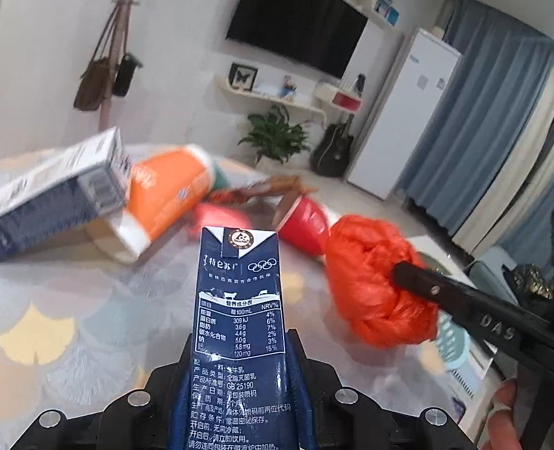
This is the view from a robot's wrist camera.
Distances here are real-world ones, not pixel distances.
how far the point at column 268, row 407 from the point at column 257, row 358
I get 0.02 m.
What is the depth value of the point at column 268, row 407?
Looks like 0.08 m.
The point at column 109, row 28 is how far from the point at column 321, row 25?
Around 1.38 m, point to point.
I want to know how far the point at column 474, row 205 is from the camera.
It's roughly 2.36 m from the lens.
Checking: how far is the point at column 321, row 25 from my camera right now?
The camera is 1.75 m from the point at column 321, row 25.
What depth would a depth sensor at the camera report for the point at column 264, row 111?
2.07 m from the camera.
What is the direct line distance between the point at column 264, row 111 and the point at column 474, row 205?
Looks like 2.02 m.
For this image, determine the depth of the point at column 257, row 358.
I'd estimate 0.10 m.
